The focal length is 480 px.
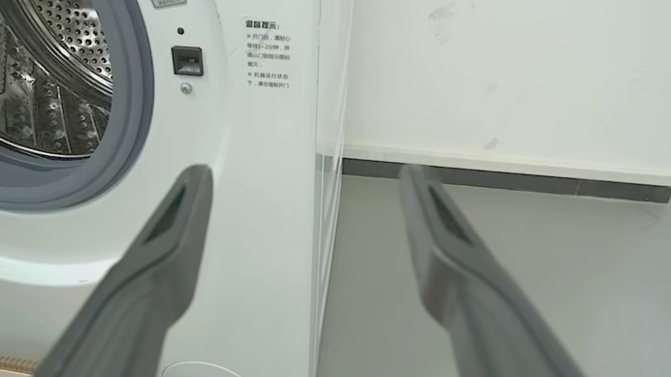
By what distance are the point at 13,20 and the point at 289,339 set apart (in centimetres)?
66.7

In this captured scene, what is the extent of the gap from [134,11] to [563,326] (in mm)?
739

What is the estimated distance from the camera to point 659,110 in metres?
0.926

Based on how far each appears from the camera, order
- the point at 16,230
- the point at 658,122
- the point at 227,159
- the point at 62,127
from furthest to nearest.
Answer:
the point at 658,122 → the point at 62,127 → the point at 16,230 → the point at 227,159

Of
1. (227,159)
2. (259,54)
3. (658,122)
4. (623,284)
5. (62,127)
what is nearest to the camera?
(259,54)

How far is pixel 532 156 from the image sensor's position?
3.309 ft

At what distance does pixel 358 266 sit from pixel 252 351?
1.226 feet

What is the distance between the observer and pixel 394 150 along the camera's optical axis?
1.034 m

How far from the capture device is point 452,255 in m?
0.092

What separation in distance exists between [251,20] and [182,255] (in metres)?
0.248

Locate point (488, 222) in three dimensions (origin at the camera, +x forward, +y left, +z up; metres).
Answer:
(0.966, -0.296, -0.064)

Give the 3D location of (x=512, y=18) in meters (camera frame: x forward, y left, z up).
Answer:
(0.860, -0.317, 0.306)

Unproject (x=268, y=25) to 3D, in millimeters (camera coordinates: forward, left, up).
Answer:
(303, 44, 107)

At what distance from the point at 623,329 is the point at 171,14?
78.6 centimetres

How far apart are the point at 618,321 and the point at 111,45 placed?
2.655 feet

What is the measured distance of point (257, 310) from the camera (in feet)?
1.537

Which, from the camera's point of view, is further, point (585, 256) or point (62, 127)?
point (585, 256)

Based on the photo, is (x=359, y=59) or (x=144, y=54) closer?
(x=144, y=54)

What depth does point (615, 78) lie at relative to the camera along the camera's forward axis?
0.901 m

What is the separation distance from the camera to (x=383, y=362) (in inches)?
27.72

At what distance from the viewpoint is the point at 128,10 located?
1.063 ft

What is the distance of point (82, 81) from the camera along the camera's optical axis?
767mm

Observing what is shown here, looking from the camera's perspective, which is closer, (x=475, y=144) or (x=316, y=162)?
(x=316, y=162)
